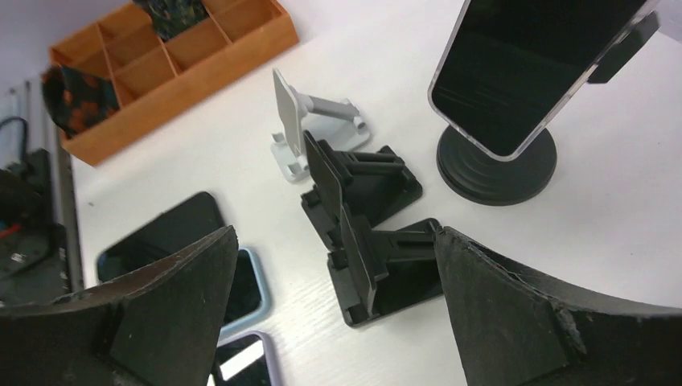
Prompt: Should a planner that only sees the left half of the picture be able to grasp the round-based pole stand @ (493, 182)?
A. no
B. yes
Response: A

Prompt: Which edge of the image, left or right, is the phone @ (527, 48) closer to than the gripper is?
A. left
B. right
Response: B

